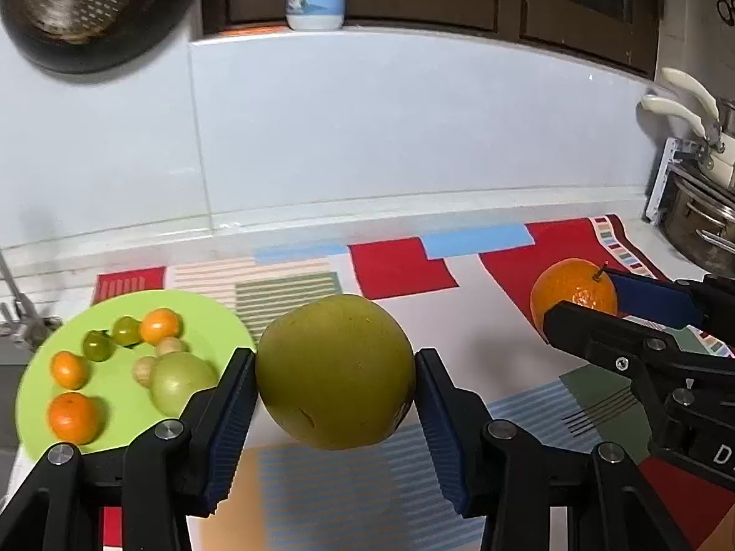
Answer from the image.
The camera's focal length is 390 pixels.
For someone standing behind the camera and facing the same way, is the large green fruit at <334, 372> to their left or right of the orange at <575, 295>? left
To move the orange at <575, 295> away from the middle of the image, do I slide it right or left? right
